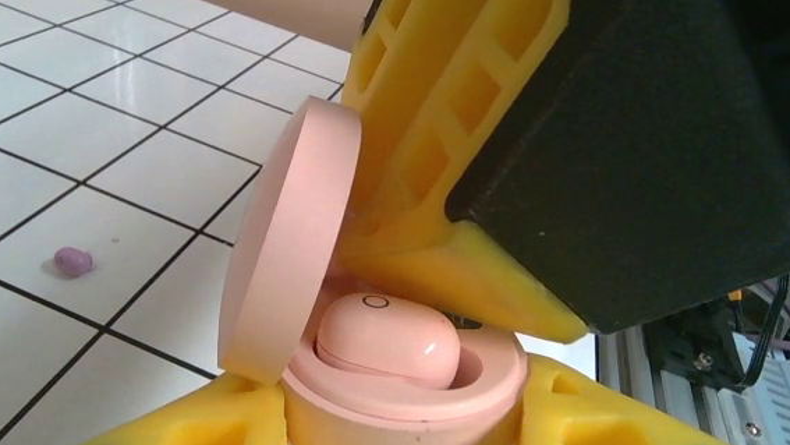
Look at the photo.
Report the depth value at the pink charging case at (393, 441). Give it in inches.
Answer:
Roughly 2.7 inches.
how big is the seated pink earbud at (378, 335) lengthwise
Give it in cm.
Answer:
2.0 centimeters, roughly.
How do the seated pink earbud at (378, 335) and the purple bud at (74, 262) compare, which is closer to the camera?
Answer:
That would be the seated pink earbud.
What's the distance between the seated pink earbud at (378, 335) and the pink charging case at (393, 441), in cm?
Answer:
Approximately 1.3 centimeters.
